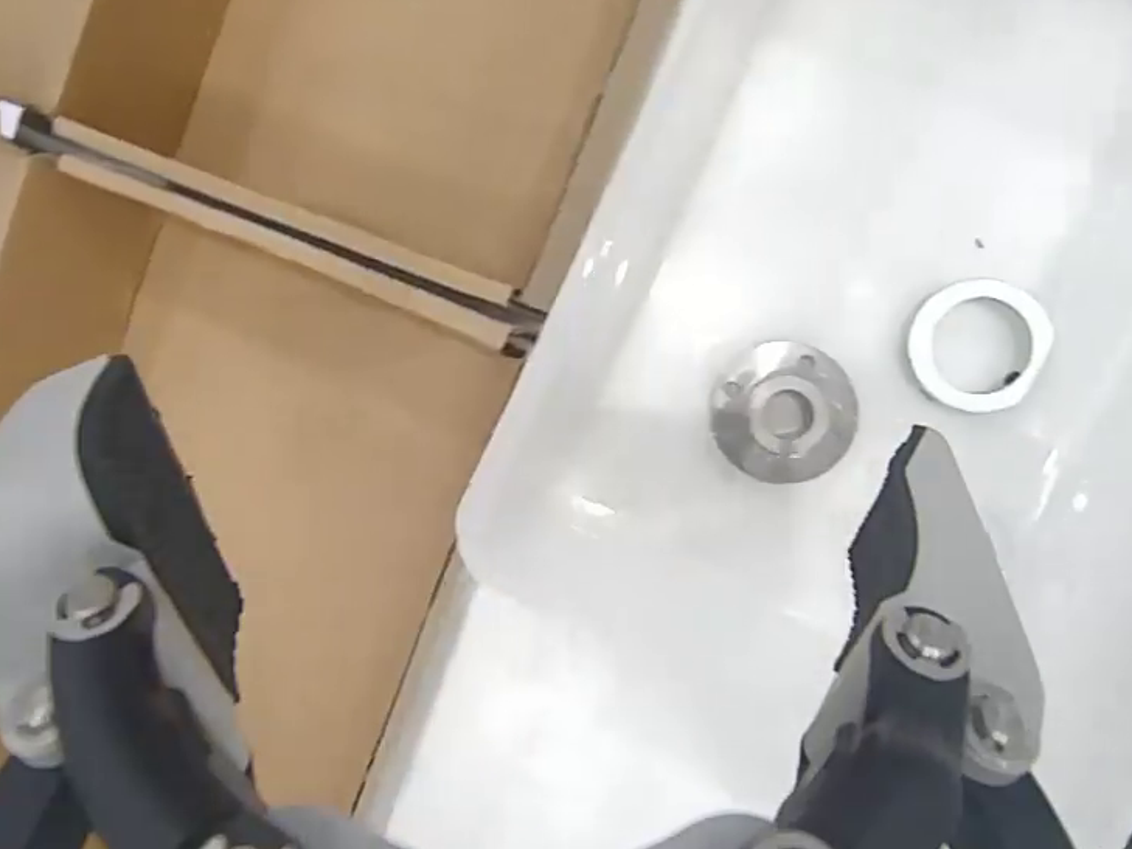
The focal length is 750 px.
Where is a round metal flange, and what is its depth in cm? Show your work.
Position in the image: (781, 408)
Opposite edges: (735, 464), (836, 363)
Span in pixels = sqrt((836 - 735)**2 + (464 - 363)**2) = 143 px
True span ~ 5.5 cm
Depth = focal length * true span / span in pixels = 750 * 5.5 / 143 = 28.8 cm
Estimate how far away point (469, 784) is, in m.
0.329
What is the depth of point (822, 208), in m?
0.294
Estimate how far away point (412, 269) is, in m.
0.261
